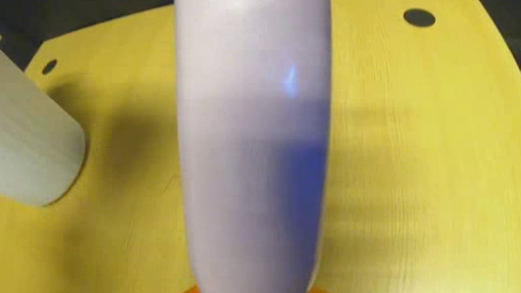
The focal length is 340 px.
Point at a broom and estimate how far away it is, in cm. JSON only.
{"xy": [251, 129], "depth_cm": 7.7}
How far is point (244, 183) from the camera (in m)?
0.080
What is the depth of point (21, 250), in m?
0.429
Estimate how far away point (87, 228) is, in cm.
40.5
